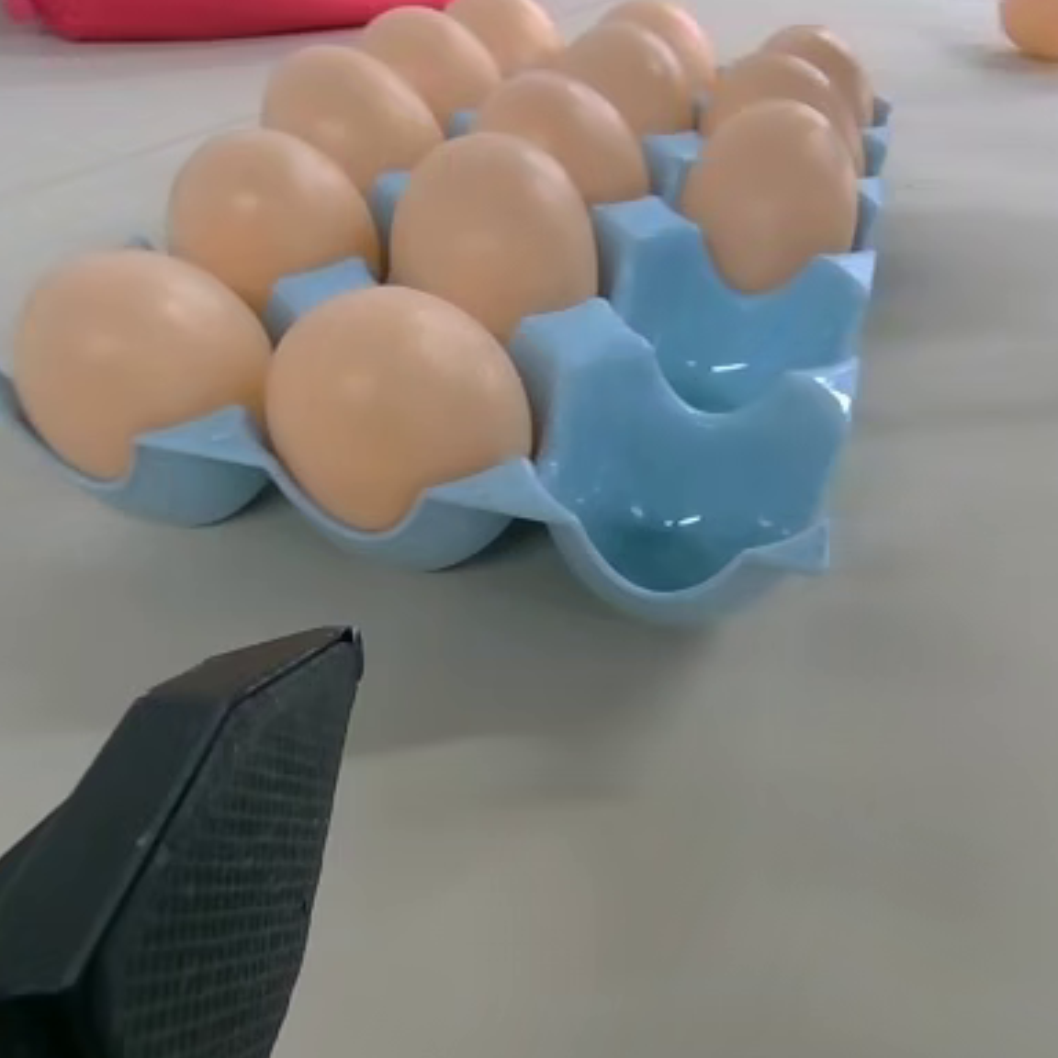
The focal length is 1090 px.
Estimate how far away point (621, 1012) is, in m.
0.120
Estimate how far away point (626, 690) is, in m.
0.164
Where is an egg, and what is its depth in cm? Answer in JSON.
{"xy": [136, 343], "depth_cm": 15.9}
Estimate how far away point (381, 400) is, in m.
0.152
